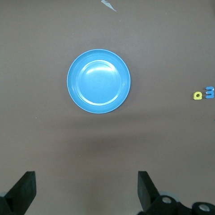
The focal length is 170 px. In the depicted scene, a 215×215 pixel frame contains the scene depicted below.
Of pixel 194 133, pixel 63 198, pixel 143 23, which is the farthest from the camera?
pixel 63 198

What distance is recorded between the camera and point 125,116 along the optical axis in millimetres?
578

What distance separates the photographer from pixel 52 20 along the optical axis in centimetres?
53.3

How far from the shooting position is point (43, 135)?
592 mm

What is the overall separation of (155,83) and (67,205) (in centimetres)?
54.2

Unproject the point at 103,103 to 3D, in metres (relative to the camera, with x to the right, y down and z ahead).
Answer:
(-0.014, -0.012, 0.563)

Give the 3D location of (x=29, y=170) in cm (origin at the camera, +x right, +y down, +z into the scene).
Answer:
(-28.4, 23.2, 61.4)

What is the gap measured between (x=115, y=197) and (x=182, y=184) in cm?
24.0

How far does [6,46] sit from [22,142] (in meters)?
0.331

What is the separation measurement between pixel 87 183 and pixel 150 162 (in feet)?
0.779

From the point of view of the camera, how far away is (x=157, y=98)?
1.862ft

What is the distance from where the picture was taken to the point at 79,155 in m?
0.601

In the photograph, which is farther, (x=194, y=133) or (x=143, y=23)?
(x=194, y=133)

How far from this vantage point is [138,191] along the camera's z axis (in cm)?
15.9

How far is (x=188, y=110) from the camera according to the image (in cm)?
57.3

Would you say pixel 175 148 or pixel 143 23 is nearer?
pixel 143 23

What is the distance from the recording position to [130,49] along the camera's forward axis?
1.787ft

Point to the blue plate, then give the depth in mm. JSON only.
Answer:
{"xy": [99, 81], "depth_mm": 553}
